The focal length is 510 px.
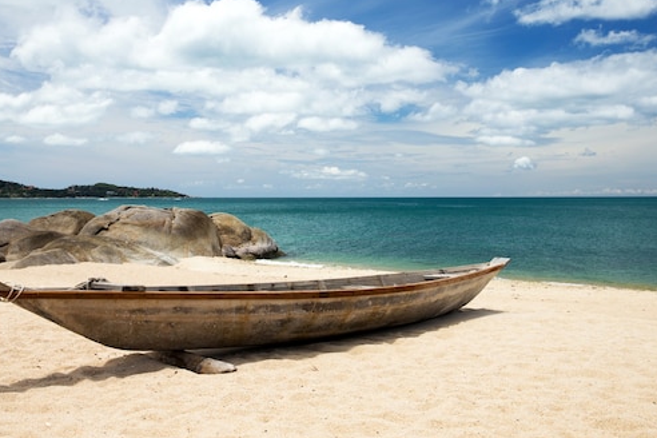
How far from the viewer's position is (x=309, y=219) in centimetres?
6647

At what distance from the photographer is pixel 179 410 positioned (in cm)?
521

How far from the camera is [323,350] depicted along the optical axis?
765cm

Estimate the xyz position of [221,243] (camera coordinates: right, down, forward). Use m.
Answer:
(-5.39, 1.24, 25.33)

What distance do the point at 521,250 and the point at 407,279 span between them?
2358cm

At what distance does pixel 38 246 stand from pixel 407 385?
1787 cm

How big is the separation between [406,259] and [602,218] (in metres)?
53.3

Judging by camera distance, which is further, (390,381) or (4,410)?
(390,381)

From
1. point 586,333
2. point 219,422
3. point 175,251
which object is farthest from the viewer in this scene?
point 175,251

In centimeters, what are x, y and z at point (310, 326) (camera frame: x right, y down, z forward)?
(-27, 156, 749)

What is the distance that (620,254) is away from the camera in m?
29.2

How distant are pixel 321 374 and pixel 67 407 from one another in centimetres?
291

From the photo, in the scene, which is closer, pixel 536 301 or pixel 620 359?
pixel 620 359

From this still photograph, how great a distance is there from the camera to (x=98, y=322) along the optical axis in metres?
6.00

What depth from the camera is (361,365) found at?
699 centimetres

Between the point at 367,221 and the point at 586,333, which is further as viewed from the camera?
the point at 367,221

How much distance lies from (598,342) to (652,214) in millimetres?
84224

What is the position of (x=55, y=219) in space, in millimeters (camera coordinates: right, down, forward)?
(-13347, 48, 24241)

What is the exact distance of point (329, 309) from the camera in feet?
24.7

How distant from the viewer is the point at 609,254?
29.1m

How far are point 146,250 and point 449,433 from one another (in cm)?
1719

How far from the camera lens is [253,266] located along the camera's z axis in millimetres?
20933

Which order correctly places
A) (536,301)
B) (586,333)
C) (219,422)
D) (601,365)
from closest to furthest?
(219,422)
(601,365)
(586,333)
(536,301)
